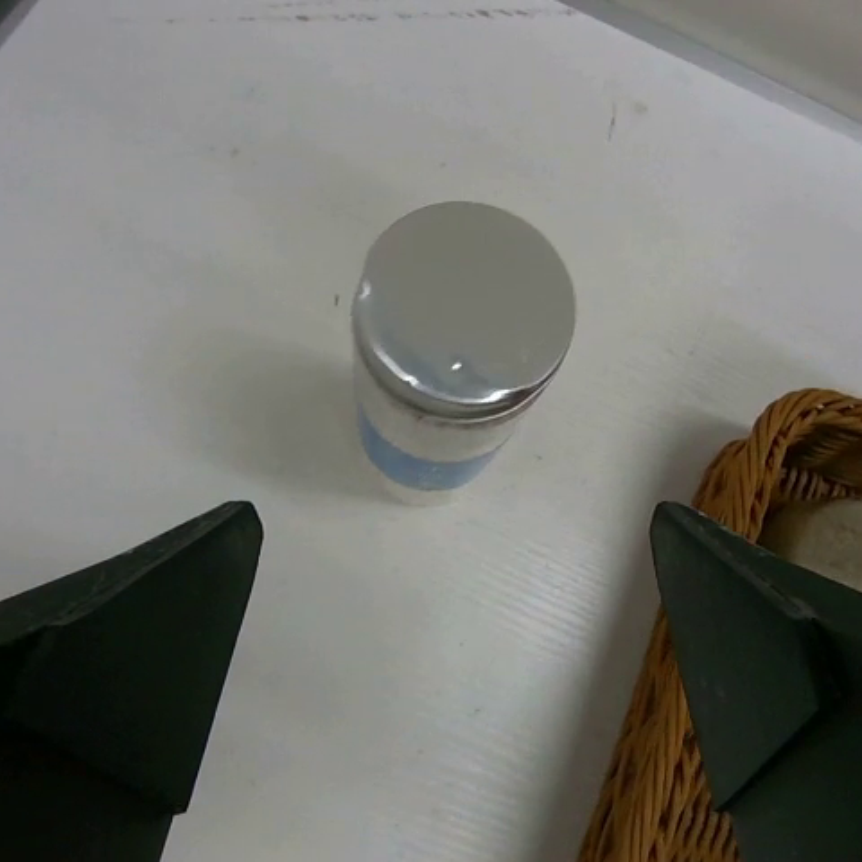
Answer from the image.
Distance from the jaw tips to the round shiny cap located at (x=466, y=304) along the approach axis? Measure in mm.
58 mm

